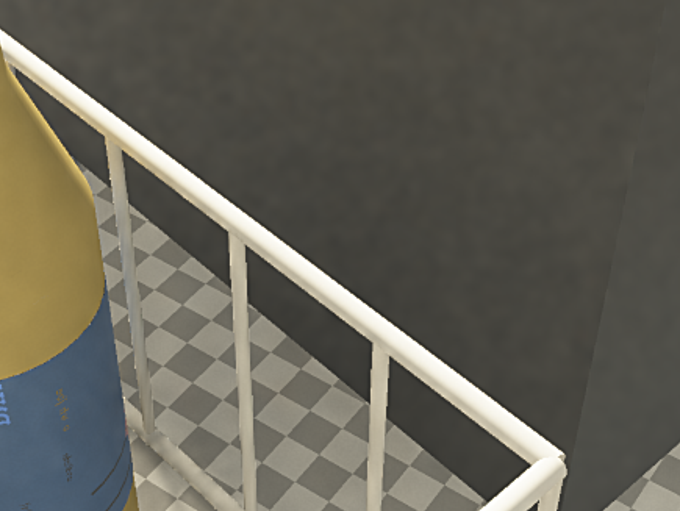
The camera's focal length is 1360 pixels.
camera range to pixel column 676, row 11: 279 millimetres.
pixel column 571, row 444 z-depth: 374 millimetres.
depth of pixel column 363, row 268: 413 millimetres.
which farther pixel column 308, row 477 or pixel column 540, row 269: Pixel column 308, row 477.
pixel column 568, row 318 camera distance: 348 millimetres.
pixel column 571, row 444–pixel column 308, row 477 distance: 94 millimetres.
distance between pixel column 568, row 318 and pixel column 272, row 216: 126 millimetres.
